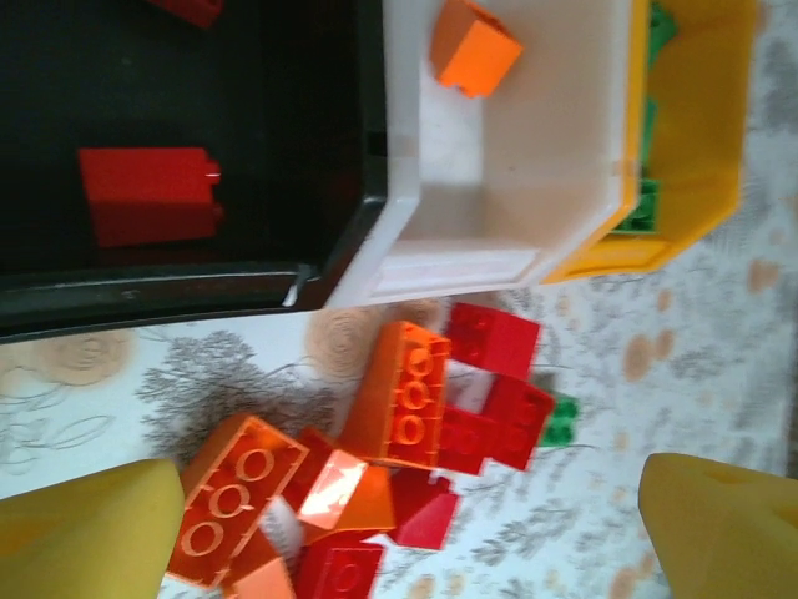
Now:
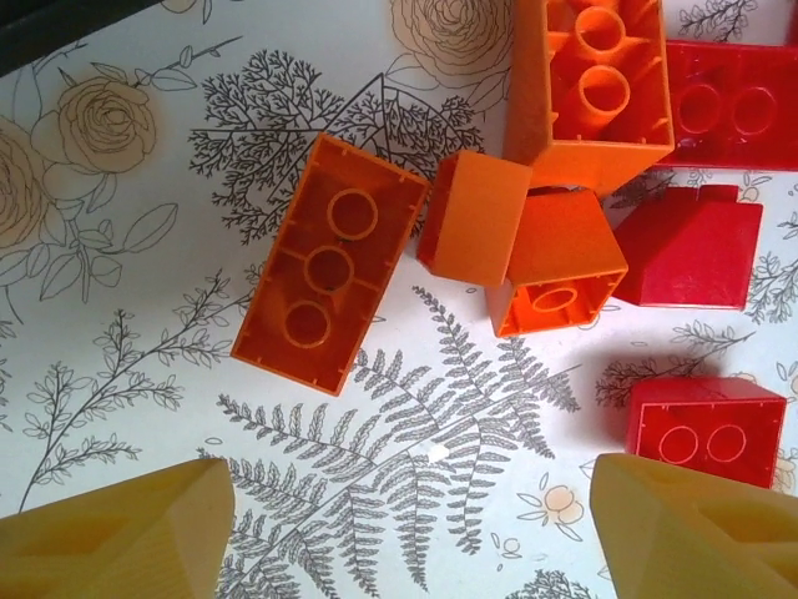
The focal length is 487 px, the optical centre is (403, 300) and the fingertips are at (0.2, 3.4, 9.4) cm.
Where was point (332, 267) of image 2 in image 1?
[231, 497]
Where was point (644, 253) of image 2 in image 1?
[404, 514]
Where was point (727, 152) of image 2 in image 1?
[452, 462]
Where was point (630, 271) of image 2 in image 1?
[396, 528]
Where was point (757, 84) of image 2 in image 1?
[471, 429]
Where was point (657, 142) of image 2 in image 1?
[427, 464]
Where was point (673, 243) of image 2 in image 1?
[420, 514]
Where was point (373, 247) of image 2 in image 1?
[261, 487]
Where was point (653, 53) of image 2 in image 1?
[435, 412]
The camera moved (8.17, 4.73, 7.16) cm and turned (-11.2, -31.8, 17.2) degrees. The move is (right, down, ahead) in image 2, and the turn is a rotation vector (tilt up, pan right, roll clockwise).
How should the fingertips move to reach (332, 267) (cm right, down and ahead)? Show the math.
Same point in image 1: (231, 497)
Lens distortion: small
Corrected for the turn = (231, 497) rotated by (11.2, 31.8, -17.2) degrees = (556, 390)
Shift in x = 556 - 332 = 224 px
Pixels from centre = 556 - 403 = 153 px
Depth = (focal length * move right - pixels from centre * move ahead) / shift = (487 * 8.17 - 153 * 7.16) / 224 = (3978.79 - 1095.48) / 224 = 2883.31 / 224 = 12.9 cm
Right of the camera = (x - centre x) * depth / focal length = (332 - 403) * 12.9 / 487 = -1.9 cm
Down from the camera = (y - centre y) * depth / focal length = (267 - 300) * 12.9 / 487 = -0.9 cm
From the fingertips = (right, down, depth) - fingertips = (-1.9, -0.9, 12.9) - (0.2, 3.4, 9.4) = (-2.1, -4.3, 3.5) cm
If I closed now, would that point be between the fingertips? no
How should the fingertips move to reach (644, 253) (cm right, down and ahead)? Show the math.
Same point in image 1: (404, 514)
Lens distortion: small
Corrected for the turn = (404, 514) rotated by (11.2, 31.8, -17.2) degrees = (756, 383)
Shift in y = 383 - 253 = 130 px
Pixels from centre = 383 - 300 = 83 px
Depth = (focal length * move down - pixels from centre * move ahead) / shift = (487 * 4.73 - 83 * 7.16) / 130 = (2303.51 - 594.28) / 130 = 1709.23 / 130 = 13.1 cm
Right of the camera = (x - centre x) * depth / focal length = (644 - 403) * 13.1 / 487 = 6.5 cm
Down from the camera = (y - centre y) * depth / focal length = (253 - 300) * 13.1 / 487 = -1.3 cm
From the fingertips = (right, down, depth) - fingertips = (6.5, -1.3, 13.1) - (0.2, 3.4, 9.4) = (6.3, -4.7, 3.7) cm
If I closed now, would that point be between the fingertips? no
